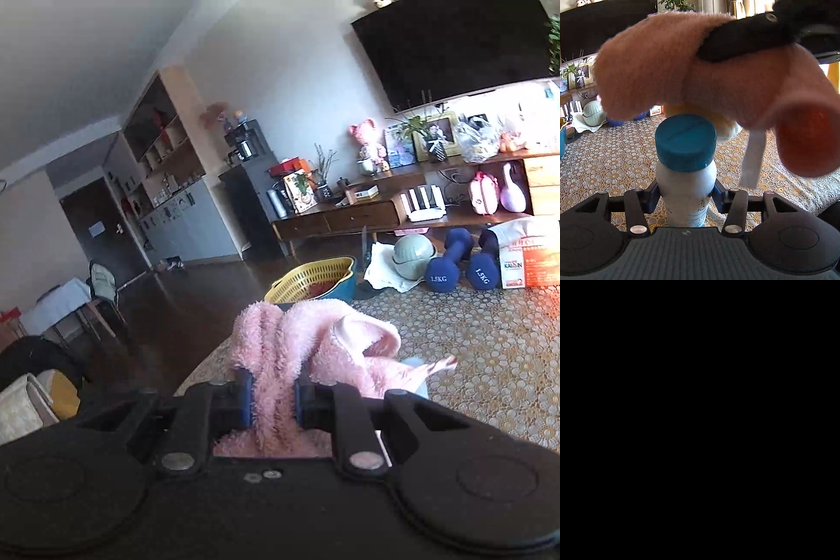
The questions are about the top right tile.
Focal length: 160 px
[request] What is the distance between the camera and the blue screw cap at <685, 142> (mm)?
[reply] Around 82 millimetres.
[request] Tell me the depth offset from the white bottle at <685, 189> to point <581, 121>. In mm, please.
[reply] Around 326 millimetres.
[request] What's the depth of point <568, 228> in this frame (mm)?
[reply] Around 44 millimetres.
